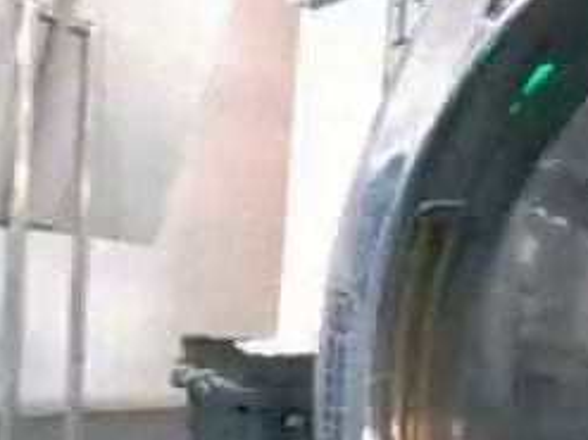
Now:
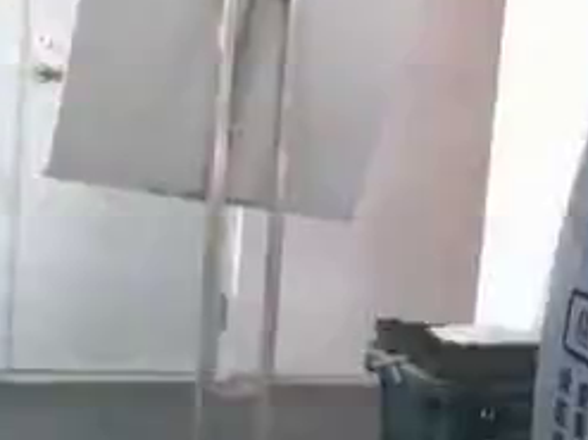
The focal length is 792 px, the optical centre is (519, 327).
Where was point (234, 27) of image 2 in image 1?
[32, 60]
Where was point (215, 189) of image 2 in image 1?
[17, 215]
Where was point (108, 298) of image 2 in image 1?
out of view
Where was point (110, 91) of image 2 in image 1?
out of view
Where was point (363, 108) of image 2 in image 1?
[164, 136]
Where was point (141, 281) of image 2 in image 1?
out of view
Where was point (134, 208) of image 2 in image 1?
out of view
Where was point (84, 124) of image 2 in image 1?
out of view
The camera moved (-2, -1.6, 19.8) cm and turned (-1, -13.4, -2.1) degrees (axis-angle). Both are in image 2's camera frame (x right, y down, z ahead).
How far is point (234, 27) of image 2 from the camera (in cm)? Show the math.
Match in image 1: (32, 60)
Lens distortion: too large to triangulate
Depth ~ 122.4 cm
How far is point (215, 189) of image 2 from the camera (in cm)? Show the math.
Match in image 1: (17, 215)
Lens distortion: too large to triangulate
Depth ~ 124.5 cm
